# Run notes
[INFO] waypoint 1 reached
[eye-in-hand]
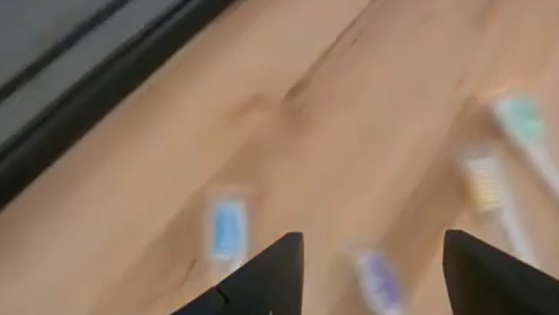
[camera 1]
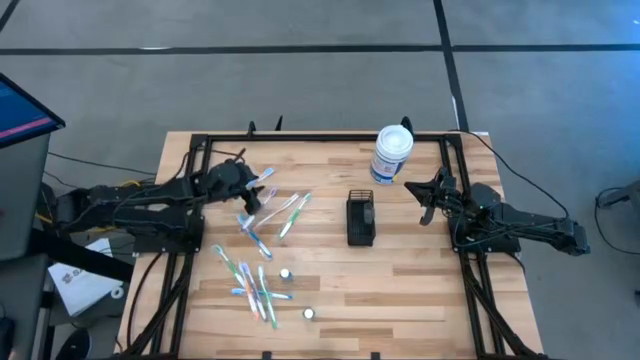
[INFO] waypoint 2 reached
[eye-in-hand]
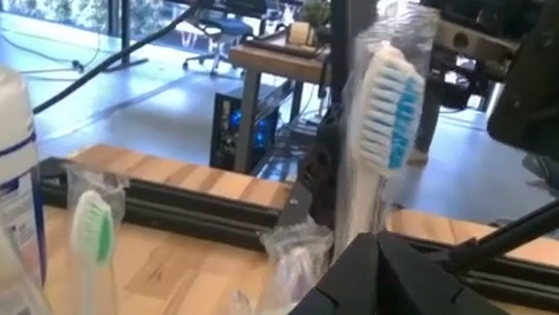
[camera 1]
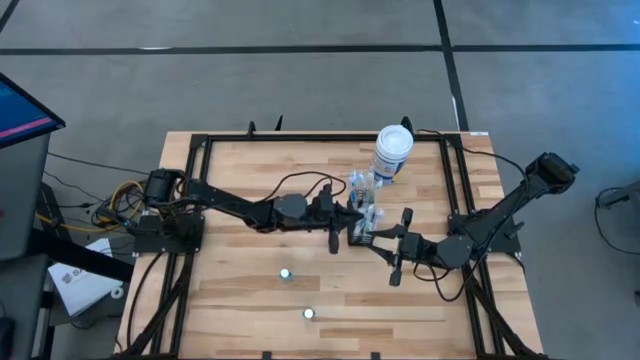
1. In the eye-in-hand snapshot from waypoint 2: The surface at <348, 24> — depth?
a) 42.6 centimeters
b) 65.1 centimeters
a
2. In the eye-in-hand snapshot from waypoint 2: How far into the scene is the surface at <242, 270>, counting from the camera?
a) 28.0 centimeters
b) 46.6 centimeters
b
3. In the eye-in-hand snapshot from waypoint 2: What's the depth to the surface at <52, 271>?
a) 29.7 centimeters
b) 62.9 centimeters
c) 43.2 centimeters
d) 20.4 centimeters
c
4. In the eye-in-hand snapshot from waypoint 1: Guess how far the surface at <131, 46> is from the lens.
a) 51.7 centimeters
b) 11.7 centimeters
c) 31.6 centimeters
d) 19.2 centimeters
c
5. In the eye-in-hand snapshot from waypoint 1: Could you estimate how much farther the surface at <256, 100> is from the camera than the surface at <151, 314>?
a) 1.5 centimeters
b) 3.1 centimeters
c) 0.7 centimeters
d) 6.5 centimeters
d
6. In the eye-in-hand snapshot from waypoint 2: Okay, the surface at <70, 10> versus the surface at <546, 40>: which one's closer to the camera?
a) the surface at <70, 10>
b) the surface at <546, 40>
b
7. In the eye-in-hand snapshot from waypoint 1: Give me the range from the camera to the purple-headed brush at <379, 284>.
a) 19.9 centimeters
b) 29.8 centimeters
a
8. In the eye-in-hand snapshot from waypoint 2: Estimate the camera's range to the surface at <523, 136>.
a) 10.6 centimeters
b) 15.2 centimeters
b
